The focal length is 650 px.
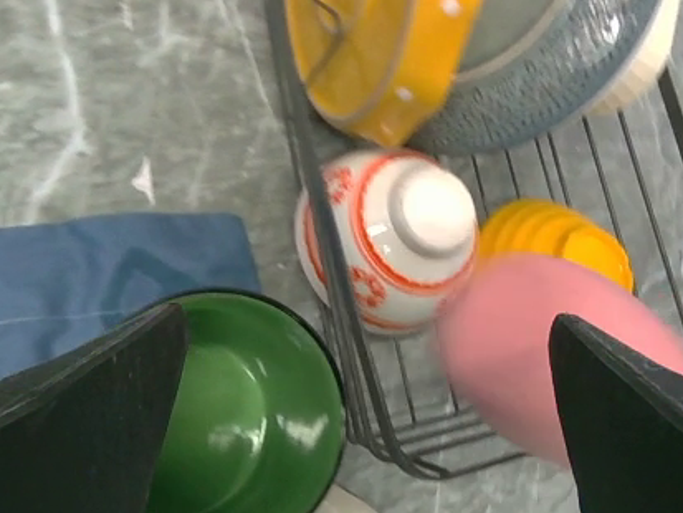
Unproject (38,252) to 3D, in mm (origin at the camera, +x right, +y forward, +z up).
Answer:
(-152, 337, 2)

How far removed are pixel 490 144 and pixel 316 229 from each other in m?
0.106

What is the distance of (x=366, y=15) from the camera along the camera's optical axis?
0.314 meters

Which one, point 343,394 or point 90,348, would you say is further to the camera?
point 343,394

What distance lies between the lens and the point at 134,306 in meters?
0.344

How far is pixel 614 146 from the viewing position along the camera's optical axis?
531 millimetres

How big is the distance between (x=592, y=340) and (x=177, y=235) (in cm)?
28.0

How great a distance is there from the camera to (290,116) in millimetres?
397

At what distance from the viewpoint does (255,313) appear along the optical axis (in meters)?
0.274

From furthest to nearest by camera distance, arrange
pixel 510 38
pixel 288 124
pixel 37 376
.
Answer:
pixel 288 124 → pixel 510 38 → pixel 37 376

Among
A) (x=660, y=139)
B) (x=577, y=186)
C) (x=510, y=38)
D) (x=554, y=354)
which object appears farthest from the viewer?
(x=660, y=139)

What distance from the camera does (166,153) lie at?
14.95 inches

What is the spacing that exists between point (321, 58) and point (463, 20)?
11.1 cm

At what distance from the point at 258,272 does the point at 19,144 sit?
142 mm

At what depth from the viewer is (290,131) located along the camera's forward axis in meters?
0.403

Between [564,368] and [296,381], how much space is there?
7.06 inches

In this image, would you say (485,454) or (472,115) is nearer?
(472,115)

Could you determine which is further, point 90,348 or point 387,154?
point 387,154

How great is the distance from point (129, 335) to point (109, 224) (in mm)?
241

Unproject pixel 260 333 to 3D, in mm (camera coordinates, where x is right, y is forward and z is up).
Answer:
(-36, 294, -34)

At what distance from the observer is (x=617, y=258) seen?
15.75 inches

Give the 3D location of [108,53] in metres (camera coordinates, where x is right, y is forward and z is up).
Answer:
(-0.134, 0.381, 0.117)

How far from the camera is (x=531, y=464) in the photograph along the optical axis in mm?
420
